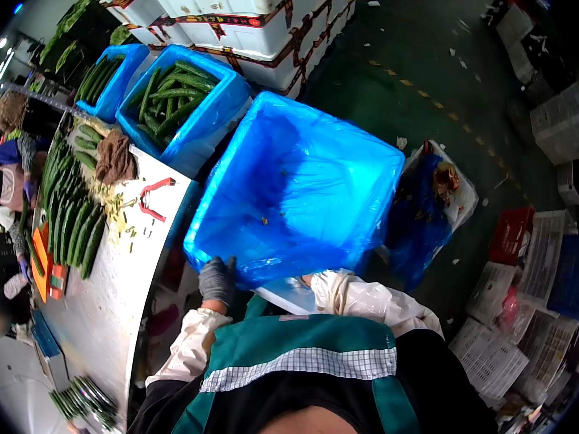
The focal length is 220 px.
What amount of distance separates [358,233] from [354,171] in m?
0.24

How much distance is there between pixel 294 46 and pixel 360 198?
2.317 feet

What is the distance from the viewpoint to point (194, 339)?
32.7 cm

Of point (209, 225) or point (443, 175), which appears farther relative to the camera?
point (443, 175)

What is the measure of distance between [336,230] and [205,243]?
347 mm

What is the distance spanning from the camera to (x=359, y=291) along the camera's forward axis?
13.85 inches

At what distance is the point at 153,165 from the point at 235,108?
31.2cm

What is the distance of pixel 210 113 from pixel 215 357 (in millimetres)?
607

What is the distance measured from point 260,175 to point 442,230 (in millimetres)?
807

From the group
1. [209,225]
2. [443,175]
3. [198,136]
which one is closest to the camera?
[209,225]

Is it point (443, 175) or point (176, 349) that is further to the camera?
point (443, 175)

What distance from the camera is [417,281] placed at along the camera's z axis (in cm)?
87.3

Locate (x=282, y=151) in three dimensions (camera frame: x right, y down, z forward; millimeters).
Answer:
(-21, -191, 628)

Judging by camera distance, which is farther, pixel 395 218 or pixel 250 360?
pixel 395 218

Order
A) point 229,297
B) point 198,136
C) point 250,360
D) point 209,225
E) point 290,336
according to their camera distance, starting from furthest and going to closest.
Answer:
point 198,136
point 209,225
point 229,297
point 290,336
point 250,360

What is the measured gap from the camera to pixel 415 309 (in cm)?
27.2

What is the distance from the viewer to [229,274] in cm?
43.6

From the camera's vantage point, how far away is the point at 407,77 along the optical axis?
3.647 ft

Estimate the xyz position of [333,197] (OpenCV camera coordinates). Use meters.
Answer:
(0.128, -0.055, 0.633)

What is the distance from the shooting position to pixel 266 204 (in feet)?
2.14

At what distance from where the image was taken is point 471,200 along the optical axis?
2.630 ft

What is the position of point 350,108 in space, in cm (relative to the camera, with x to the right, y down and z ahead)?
(35.8, -63.1, 115.1)

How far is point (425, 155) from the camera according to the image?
873 millimetres
